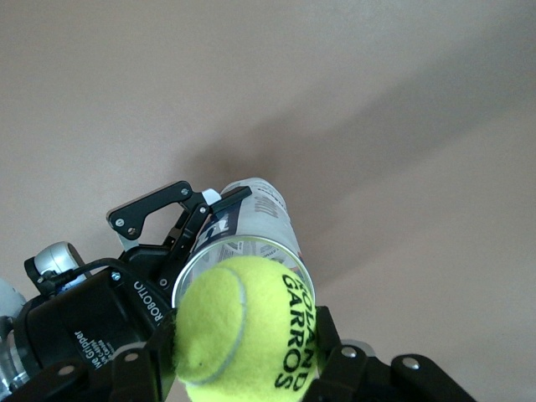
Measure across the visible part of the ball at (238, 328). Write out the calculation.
Actual size ≈ 5.7 cm
Edge pixels: (176, 328), (316, 328)
Apparent size = 316 - 176 = 140 px
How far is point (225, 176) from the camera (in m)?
0.385
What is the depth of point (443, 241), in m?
0.391
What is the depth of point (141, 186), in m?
0.399
